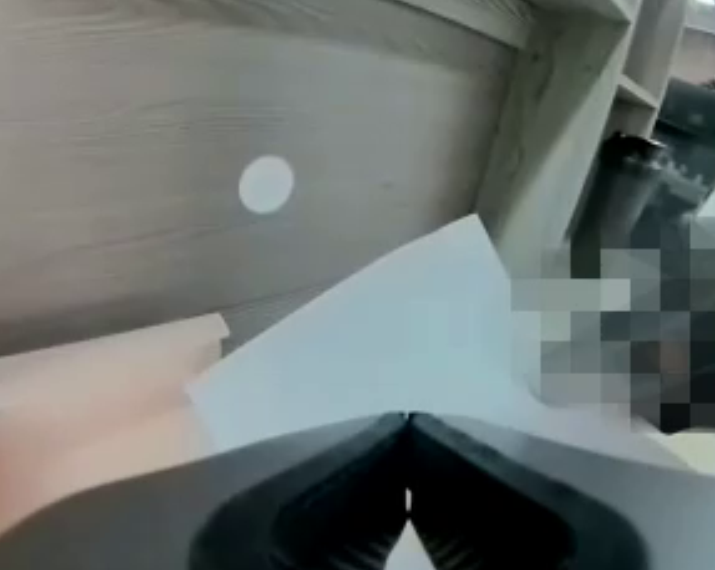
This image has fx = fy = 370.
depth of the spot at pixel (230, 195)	28.1 cm.
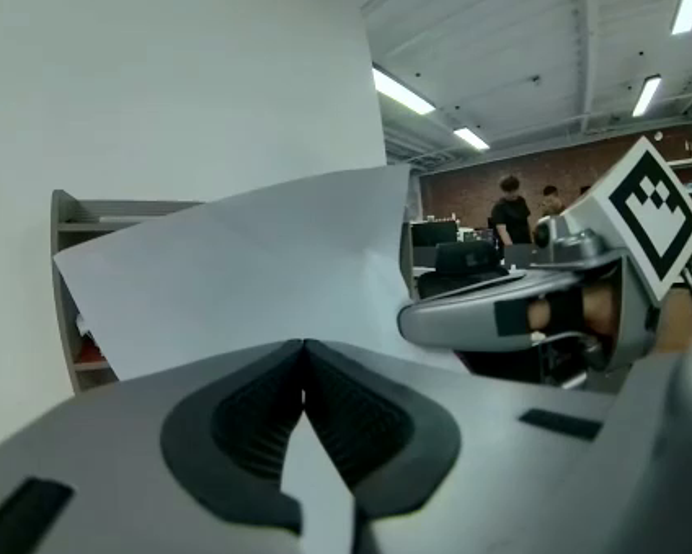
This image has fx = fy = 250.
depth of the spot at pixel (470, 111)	297.3 cm.
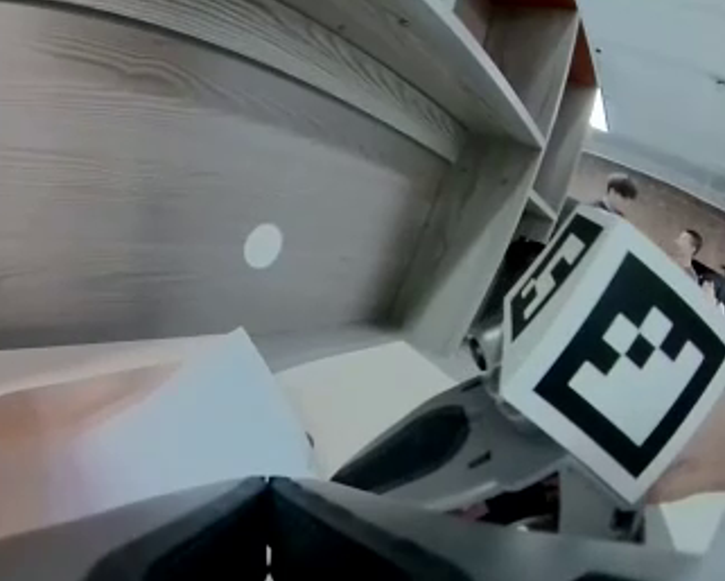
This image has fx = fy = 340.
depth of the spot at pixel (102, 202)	20.4 cm.
